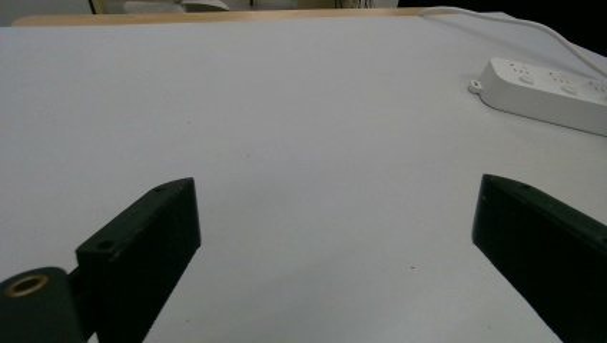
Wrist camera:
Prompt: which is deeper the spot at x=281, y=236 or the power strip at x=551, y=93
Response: power strip at x=551, y=93

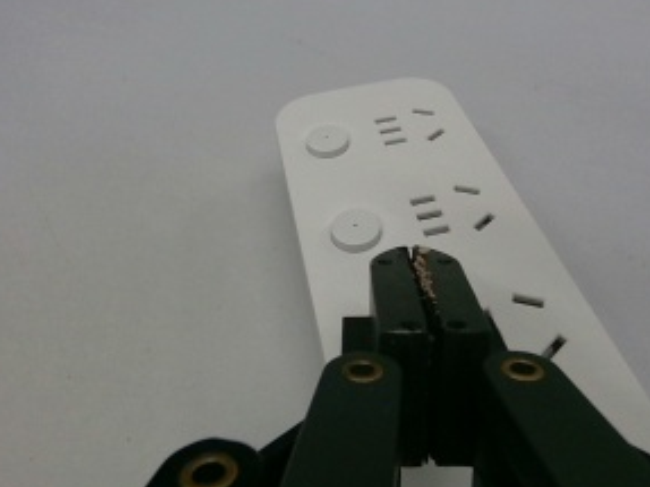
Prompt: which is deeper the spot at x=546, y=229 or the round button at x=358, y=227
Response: spot at x=546, y=229

